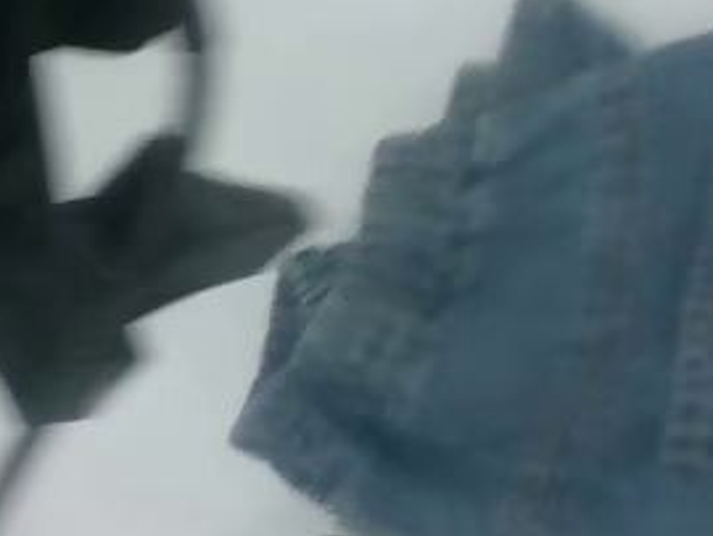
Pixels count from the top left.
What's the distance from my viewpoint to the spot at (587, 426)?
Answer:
0.580 m
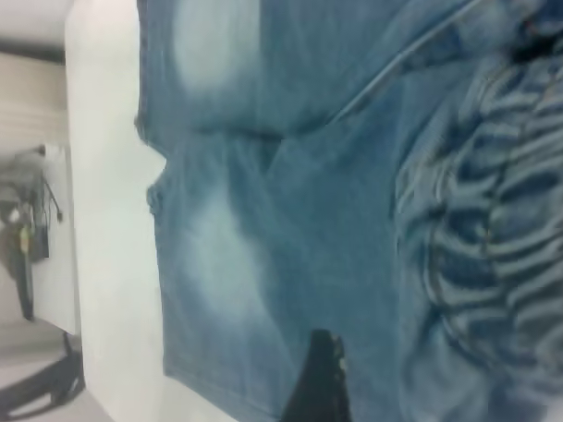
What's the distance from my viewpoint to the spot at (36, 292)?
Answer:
2.723 m
